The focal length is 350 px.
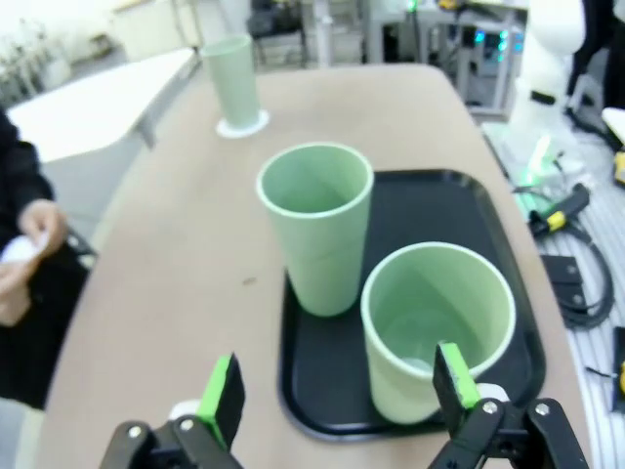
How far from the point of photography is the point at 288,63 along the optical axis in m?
2.75

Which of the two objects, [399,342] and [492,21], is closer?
[399,342]

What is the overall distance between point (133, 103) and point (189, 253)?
0.62 metres

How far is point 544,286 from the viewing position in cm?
36.0

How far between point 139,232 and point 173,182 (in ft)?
0.38

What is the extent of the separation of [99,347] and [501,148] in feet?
2.88

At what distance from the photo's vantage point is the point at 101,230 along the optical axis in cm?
174.7

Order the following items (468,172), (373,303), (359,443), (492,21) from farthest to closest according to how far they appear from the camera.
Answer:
(492,21) → (468,172) → (359,443) → (373,303)

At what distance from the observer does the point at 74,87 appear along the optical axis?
1.04 metres

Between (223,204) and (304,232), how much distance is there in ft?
0.92

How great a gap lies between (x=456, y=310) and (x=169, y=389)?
0.912 ft

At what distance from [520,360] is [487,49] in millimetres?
3103

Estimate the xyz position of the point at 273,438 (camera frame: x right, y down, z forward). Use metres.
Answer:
(-0.029, 0.175, 0.281)

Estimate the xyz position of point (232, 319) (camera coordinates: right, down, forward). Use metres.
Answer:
(-0.080, 0.084, 0.374)

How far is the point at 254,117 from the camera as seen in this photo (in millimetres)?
647

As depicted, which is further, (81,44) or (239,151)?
(81,44)

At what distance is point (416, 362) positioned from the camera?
28.6cm

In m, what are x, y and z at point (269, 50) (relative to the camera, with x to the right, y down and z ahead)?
(-0.354, -1.820, 3.023)

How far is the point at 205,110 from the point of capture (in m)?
0.73

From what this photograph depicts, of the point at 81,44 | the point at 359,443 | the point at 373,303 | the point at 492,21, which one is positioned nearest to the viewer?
the point at 373,303

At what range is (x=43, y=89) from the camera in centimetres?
309.4

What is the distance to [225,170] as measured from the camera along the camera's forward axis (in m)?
0.56

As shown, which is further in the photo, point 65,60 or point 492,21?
point 65,60
